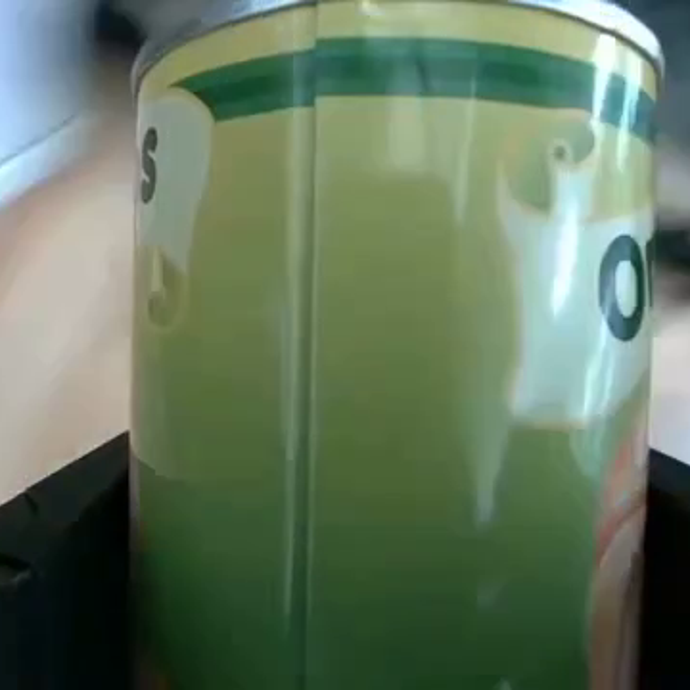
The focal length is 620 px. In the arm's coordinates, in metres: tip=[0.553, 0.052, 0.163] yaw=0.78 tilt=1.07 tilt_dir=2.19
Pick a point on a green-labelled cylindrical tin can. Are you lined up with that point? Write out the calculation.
Green-labelled cylindrical tin can: at (393, 328)
Where the gripper would land if lowered straight down: (385, 450)
Gap right in the picture ≈ -0.018 m
Gap up in the picture ≈ -0.015 m, ignoring height (the point only appears above the landing spot because of the viewpoint)
Picture right, in the arm's axes = (cos(yaw), sin(yaw)) = (cos(0.78), sin(0.78)) = (0.711, 0.703)
Picture up, in the arm's axes = (-sin(yaw), cos(yaw)) = (-0.703, 0.711)
Move = gap right × picture right + gap up × picture up = -0.018 × (0.711, 0.703) + (-0.015) × (-0.703, 0.711) = (-0.002, -0.023) m
Target = tip + move = (0.553, 0.052) + (-0.002, -0.023) = (0.551, 0.029) m
Distance to move = √((-0.002)² + (-0.023)²) = 0.023 m
Lined up (within 0.02 m)? 0.023 ≥ 0.02, so no
